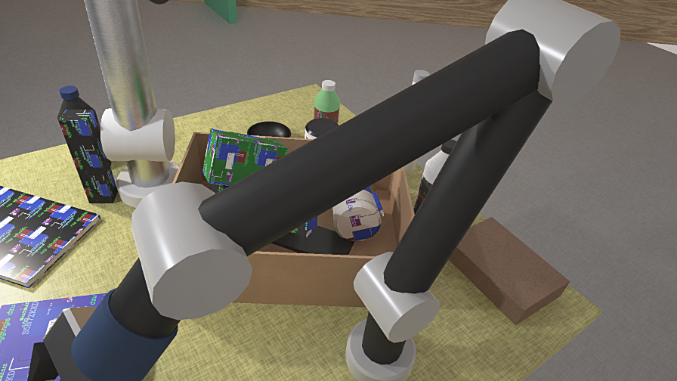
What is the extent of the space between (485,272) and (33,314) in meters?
0.700

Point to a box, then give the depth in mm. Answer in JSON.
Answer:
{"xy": [238, 156], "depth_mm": 719}

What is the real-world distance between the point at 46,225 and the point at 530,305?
83.2cm

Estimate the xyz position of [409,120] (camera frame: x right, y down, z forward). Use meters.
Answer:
(0.057, -0.056, 0.358)

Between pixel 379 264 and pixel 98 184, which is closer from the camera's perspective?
pixel 379 264

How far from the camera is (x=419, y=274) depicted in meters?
0.506

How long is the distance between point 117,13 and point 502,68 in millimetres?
568

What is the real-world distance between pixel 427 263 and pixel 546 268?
0.378 m

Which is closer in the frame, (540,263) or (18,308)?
(18,308)

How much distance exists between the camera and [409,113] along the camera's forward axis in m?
0.360

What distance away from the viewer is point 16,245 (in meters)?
0.747

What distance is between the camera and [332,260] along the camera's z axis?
65.0 cm

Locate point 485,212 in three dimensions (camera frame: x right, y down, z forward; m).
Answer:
(0.698, 0.102, 2.117)

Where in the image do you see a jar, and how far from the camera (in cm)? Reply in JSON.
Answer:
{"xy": [357, 217], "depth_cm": 78.0}

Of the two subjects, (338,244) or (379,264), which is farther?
(338,244)

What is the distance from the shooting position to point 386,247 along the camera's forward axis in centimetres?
82.7

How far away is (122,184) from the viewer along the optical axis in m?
0.851

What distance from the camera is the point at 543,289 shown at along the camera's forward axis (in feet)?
2.404

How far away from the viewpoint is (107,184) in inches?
32.73
